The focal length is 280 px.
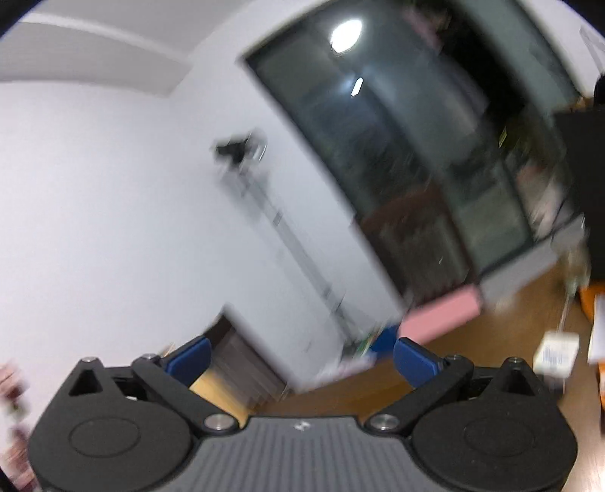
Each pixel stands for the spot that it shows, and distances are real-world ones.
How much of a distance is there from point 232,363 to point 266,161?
1.351 m

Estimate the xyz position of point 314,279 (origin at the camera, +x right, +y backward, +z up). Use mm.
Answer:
(79, -2035, -45)

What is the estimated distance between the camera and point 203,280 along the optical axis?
129.7 cm

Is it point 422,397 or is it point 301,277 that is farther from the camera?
point 301,277

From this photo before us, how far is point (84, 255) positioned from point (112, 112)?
1.008 meters

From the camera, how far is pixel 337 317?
1965mm

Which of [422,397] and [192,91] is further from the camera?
[192,91]

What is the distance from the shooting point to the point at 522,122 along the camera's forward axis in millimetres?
1602

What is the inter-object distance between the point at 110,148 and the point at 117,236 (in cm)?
54.7

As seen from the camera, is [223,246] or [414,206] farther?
[223,246]

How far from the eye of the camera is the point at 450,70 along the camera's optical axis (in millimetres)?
1349

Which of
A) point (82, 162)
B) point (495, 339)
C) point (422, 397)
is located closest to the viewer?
point (422, 397)

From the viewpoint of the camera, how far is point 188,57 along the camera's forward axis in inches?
63.13

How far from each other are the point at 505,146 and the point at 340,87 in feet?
4.860

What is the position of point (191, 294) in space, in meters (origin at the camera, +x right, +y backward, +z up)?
(-0.501, -1.183, -0.094)

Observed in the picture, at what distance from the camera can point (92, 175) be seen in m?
0.922

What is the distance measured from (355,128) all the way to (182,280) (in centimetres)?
148.1

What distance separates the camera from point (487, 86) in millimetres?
1581

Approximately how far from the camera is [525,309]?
431 mm

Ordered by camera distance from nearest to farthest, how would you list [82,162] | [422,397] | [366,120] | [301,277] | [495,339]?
1. [422,397]
2. [495,339]
3. [82,162]
4. [366,120]
5. [301,277]

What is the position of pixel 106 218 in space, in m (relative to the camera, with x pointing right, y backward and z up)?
(-0.808, -0.928, 0.225)

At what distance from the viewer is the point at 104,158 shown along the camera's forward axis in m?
1.013

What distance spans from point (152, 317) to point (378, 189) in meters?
1.614
